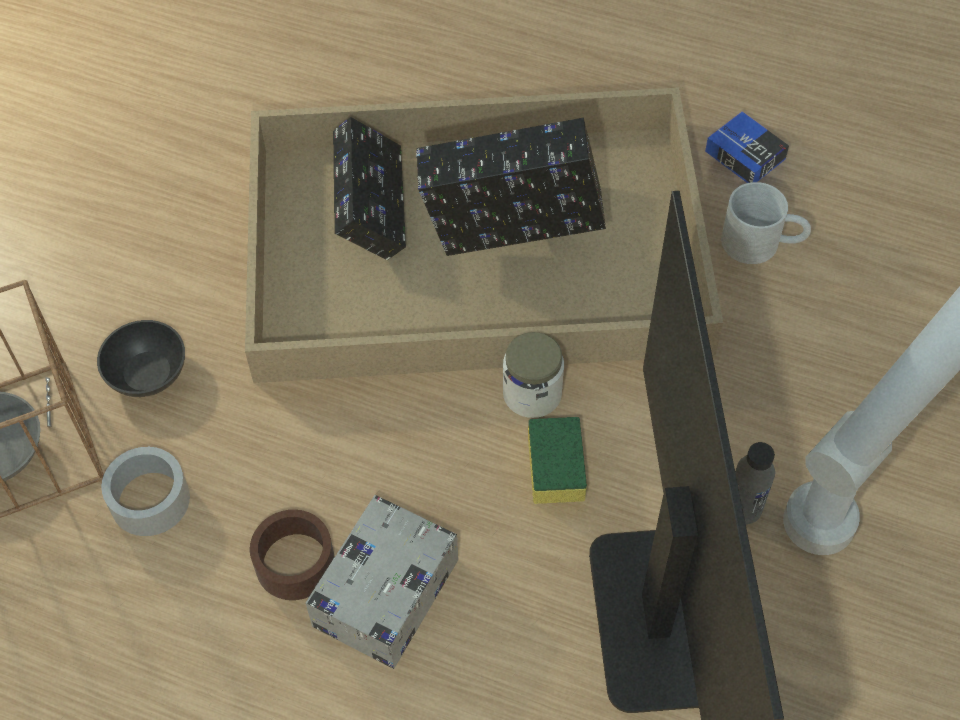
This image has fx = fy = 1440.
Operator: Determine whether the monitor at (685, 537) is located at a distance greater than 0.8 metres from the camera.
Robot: yes
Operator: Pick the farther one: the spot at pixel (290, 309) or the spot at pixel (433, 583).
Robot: the spot at pixel (290, 309)
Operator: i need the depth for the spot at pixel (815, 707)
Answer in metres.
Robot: around 1.62 metres
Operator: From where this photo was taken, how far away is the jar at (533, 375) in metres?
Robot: around 1.75 metres
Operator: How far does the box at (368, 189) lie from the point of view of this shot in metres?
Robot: around 1.93 metres
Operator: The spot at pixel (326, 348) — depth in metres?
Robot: around 1.80 metres
